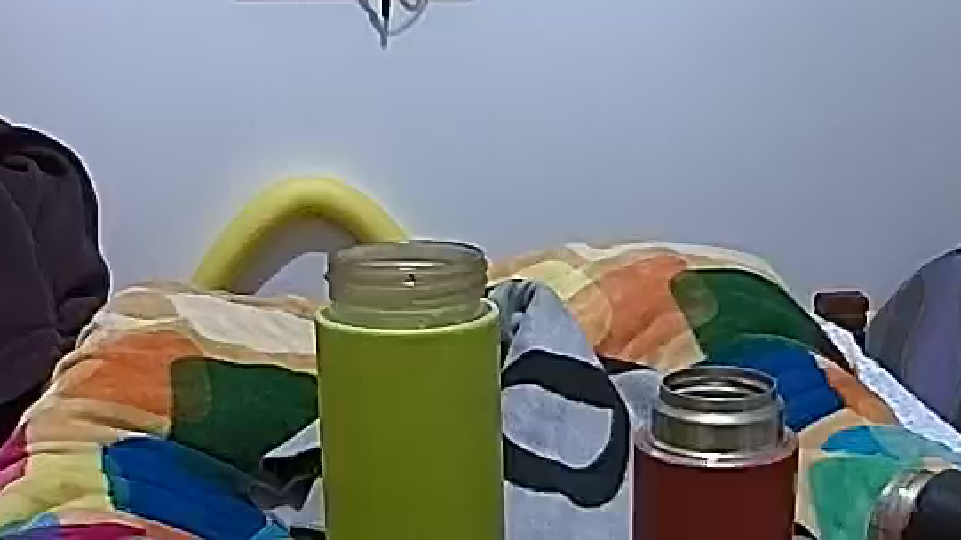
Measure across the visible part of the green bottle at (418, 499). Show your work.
Actual size ≈ 5.9 cm
Edge pixels: (326, 502), (501, 498)
Size in pixels = √((501 − 326)² + (502 − 498)²) = 175 px
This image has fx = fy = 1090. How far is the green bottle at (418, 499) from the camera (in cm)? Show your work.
Depth = focal length × actual size ÷ size in pixels = 1090 × 5.9 ÷ 175 = 36.7 cm
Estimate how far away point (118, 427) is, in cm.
84.4
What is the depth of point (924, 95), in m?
2.004
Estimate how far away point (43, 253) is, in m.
1.040
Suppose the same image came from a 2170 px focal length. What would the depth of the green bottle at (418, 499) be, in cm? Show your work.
Depth = focal length × actual size ÷ size in pixels = 2170 × 5.9 ÷ 175 = 73.2 cm
